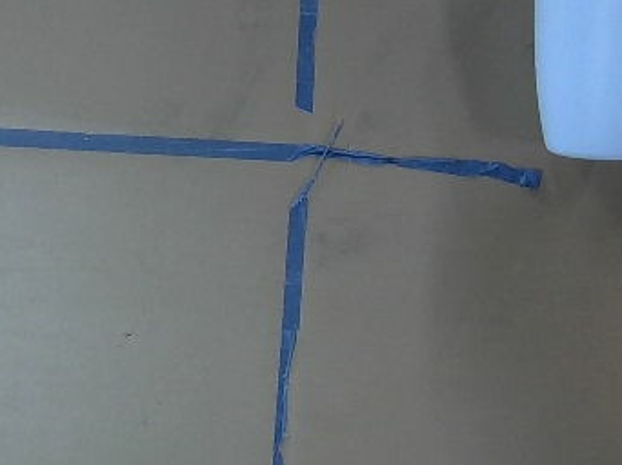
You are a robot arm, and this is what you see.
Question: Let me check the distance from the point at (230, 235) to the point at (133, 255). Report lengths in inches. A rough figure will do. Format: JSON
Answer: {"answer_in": 2}

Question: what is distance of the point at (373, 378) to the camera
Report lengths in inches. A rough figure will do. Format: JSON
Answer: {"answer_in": 19}

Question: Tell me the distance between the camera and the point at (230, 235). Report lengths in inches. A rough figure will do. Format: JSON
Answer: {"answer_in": 19}

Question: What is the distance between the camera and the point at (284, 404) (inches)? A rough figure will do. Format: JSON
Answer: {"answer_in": 19}

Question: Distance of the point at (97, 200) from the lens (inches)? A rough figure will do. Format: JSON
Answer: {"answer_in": 19}

